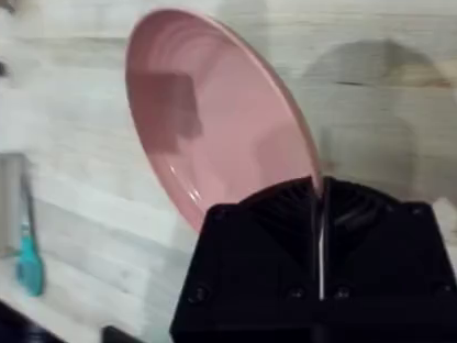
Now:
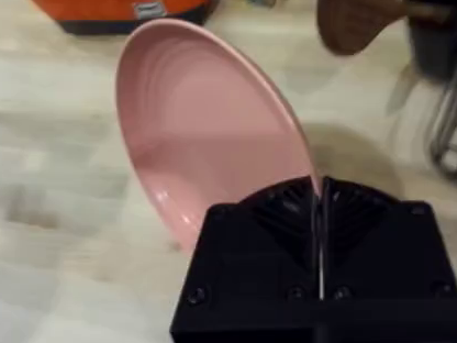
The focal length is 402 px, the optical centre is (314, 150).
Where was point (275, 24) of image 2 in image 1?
out of view
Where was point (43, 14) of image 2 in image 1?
out of view
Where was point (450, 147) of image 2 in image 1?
out of view
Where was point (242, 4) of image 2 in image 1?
out of view
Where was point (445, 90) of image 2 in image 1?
out of view
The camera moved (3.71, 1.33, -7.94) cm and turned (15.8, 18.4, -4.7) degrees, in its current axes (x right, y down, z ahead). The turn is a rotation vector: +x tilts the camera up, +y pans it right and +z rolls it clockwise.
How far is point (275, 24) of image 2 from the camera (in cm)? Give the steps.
Match in image 1: out of view, so can't triangulate
Estimated depth ≈ 50.4 cm
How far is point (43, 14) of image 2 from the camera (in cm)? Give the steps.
Match in image 1: out of view, so can't triangulate
Estimated depth ≈ 58.7 cm
